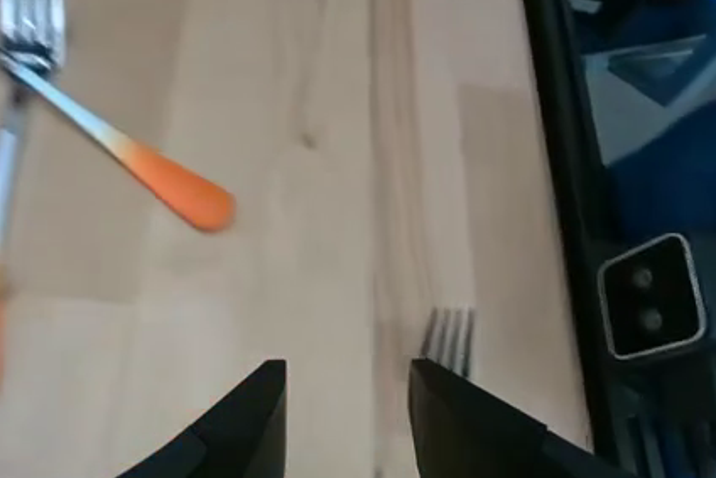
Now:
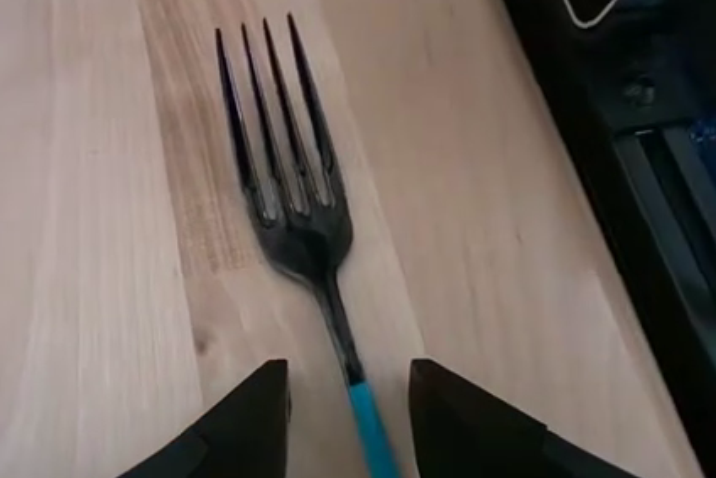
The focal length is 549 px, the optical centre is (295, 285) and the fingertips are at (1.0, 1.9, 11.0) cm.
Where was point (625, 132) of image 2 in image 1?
[620, 414]
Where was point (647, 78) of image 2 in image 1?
[637, 388]
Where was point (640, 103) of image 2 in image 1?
[630, 400]
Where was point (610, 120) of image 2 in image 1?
[613, 404]
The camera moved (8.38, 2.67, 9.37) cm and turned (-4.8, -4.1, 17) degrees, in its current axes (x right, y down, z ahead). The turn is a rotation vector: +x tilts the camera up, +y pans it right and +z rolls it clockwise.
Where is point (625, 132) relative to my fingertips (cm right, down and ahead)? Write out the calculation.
In image 1: (620, 414)
Lens distortion: small
With the camera's turn undone = (620, 414) rotated by (4.8, 4.1, -17) degrees = (690, 262)
Shift in y = 262 - 132 = 130 px
Pixels from centre = 262 - 285 = -23 px
Depth = (focal length * move down - pixels from centre * move ahead) / shift = (549 * 2.67 - (-23) * 9.37) / 130 = (1465.83 - (-215.51)) / 130 = 1681.34 / 130 = 12.9 cm
Right of the camera = (x - centre x) * depth / focal length = (625 - 295) * 12.9 / 549 = 7.8 cm
Down from the camera = (y - centre y) * depth / focal length = (132 - 285) * 12.9 / 549 = -3.6 cm
From the fingertips = (right, down, depth) - fingertips = (7.8, -3.6, 12.9) - (1.0, 1.9, 11.0) = (6.8, -5.5, 1.9) cm
Between the fingers? no
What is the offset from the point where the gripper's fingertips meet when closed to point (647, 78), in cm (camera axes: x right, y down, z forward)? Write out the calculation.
In image 1: (637, 388)
Lens distortion: small
With the camera's turn undone = (637, 388) rotated by (4.8, 4.1, -17) degrees = (701, 231)
Shift in y = 231 - 78 = 153 px
Pixels from centre = 231 - 285 = -54 px
Depth = (focal length * move down - pixels from centre * move ahead) / shift = (549 * 2.67 - (-54) * 9.37) / 153 = (1465.83 - (-505.98)) / 153 = 1971.81 / 153 = 12.9 cm
Right of the camera = (x - centre x) * depth / focal length = (647 - 295) * 12.9 / 549 = 8.3 cm
Down from the camera = (y - centre y) * depth / focal length = (78 - 285) * 12.9 / 549 = -4.9 cm
From the fingertips = (right, down, depth) - fingertips = (8.3, -4.9, 12.9) - (1.0, 1.9, 11.0) = (7.3, -6.8, 1.9) cm
Between the fingers? no
